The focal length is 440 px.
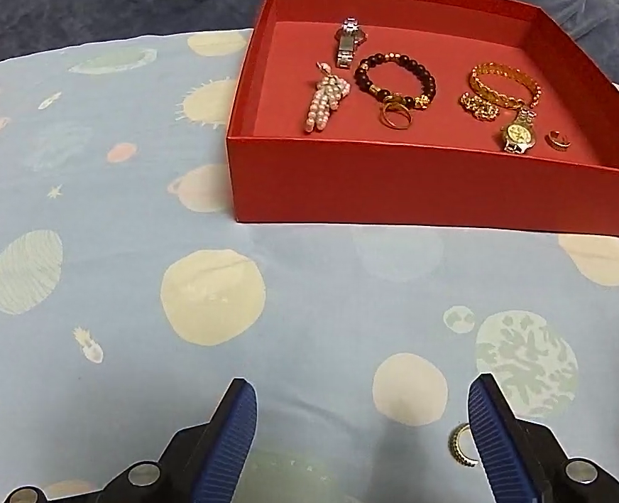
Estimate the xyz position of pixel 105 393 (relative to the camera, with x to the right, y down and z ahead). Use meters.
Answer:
(-0.081, 0.054, 0.153)

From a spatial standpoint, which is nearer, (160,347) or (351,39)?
(160,347)

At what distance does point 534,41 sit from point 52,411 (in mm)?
438

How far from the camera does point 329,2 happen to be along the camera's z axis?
0.332 meters

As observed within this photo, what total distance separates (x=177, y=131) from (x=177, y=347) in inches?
5.42

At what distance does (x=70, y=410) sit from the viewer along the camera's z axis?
0.484 ft

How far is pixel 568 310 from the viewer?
182 mm

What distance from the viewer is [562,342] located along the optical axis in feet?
0.564

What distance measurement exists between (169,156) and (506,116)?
22.4cm

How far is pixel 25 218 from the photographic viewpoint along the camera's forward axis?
0.675 feet

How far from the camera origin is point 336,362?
0.542 feet

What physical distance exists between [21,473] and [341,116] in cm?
25.2

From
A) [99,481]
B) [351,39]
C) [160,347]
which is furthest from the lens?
[351,39]

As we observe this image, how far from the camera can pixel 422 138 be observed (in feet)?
0.830

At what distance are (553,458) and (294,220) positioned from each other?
0.154 metres

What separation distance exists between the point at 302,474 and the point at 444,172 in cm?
13.3

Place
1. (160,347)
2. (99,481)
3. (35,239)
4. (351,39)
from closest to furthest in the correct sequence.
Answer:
(99,481), (160,347), (35,239), (351,39)

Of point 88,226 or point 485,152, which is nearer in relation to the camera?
point 485,152

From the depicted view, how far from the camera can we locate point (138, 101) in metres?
0.268

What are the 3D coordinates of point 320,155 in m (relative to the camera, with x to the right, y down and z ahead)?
(0.004, -0.038, 0.174)

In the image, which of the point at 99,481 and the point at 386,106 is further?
the point at 386,106

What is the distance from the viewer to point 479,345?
170 millimetres

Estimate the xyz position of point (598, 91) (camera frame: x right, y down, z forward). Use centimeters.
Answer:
(20.1, -11.9, 24.9)
